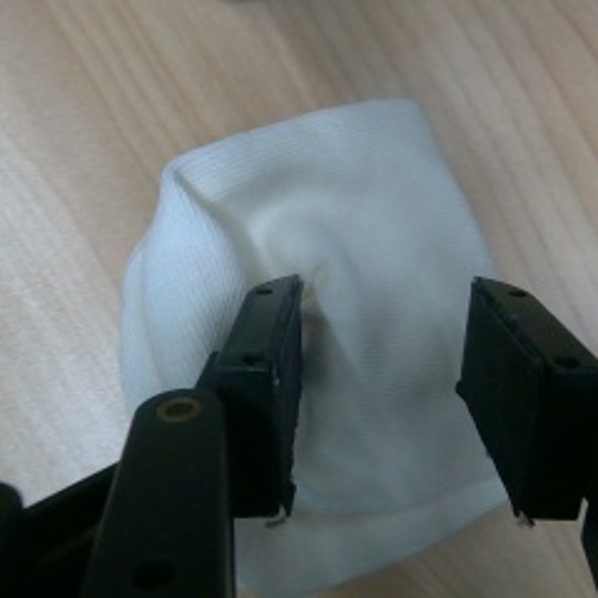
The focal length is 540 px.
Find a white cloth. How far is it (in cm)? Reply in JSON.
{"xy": [317, 198], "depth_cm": 10.7}
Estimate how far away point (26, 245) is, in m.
0.120
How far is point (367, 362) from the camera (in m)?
0.107
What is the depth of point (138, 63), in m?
0.126
